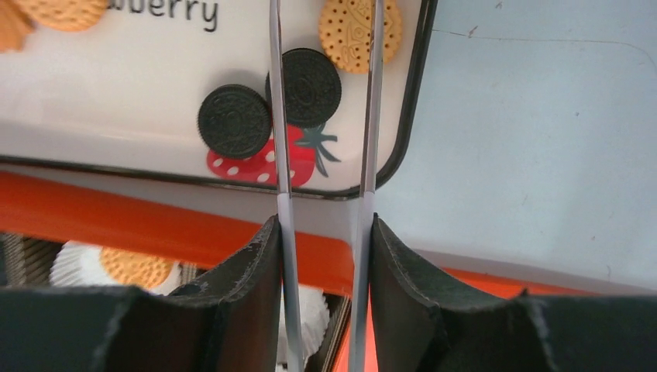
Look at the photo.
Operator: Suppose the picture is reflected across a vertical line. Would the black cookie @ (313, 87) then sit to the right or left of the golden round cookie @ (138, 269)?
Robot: left
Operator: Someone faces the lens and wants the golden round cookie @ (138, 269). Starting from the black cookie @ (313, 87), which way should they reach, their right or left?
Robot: right
